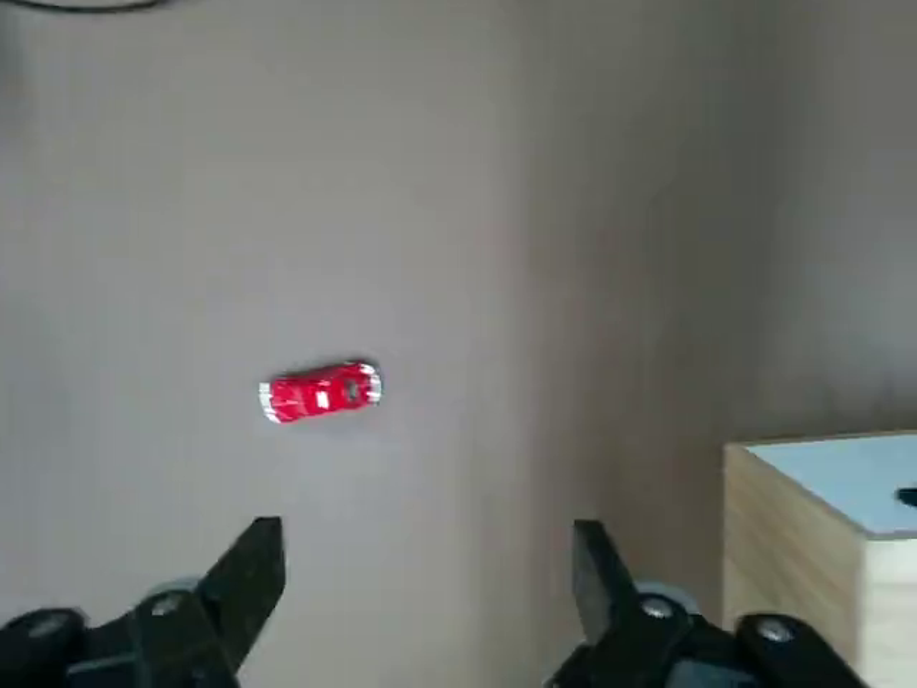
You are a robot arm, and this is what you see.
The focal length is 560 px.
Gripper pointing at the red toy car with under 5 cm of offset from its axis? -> no
